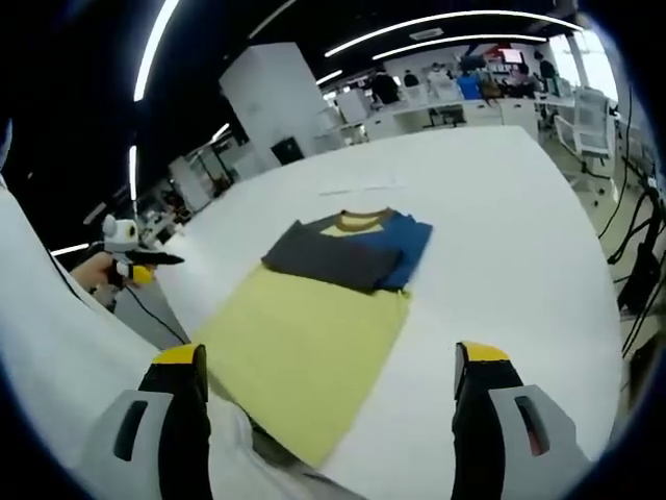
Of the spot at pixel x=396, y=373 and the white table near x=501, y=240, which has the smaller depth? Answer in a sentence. For the spot at pixel x=396, y=373 versus the white table near x=501, y=240, closer to the camera is the spot at pixel x=396, y=373.
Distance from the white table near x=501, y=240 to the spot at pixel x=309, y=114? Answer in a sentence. The distance from the spot at pixel x=309, y=114 to the white table near x=501, y=240 is 343.5 cm.
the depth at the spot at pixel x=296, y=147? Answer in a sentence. From the lens, the spot at pixel x=296, y=147 is about 284.2 cm away.
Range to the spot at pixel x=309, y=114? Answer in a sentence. The spot at pixel x=309, y=114 sits 293.4 cm from the camera.
